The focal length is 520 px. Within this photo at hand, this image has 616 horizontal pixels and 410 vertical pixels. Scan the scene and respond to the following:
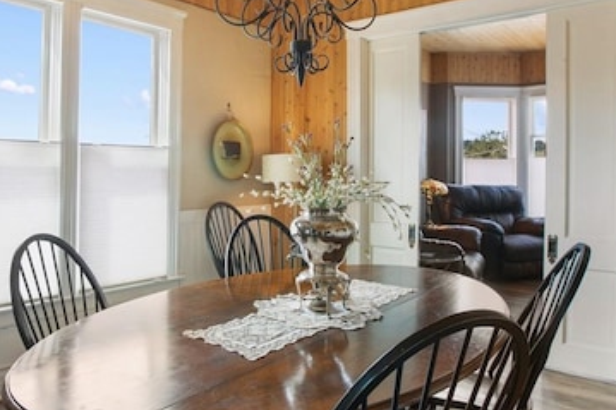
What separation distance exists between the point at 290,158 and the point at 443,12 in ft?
5.04

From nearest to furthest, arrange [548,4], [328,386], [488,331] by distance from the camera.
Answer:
[328,386]
[488,331]
[548,4]

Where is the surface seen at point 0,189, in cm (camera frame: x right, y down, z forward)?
(-178, -9, 285)

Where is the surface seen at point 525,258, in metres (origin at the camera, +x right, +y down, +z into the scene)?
(2.38, 0.58, 6.09)

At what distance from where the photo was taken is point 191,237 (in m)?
4.03

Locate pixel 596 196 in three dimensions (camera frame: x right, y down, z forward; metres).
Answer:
(1.79, -0.06, 3.47)

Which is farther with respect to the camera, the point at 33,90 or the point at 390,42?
the point at 390,42

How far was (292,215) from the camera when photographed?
188 inches

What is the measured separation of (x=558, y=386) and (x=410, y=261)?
4.22 ft

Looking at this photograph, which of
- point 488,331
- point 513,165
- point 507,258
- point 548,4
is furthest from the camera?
point 513,165

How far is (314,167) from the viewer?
2026 millimetres

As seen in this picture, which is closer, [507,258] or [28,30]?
[28,30]

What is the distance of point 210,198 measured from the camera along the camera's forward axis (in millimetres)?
4183

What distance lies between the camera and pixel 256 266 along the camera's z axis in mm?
3319

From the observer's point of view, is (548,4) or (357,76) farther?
(357,76)

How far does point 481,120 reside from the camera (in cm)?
767

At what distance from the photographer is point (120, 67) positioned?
3564 mm

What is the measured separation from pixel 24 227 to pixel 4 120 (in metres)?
0.64

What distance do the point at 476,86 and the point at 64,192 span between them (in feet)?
19.8

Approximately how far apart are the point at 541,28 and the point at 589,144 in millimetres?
3255

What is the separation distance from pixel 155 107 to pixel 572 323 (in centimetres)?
320

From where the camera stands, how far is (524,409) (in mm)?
1855

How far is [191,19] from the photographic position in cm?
398
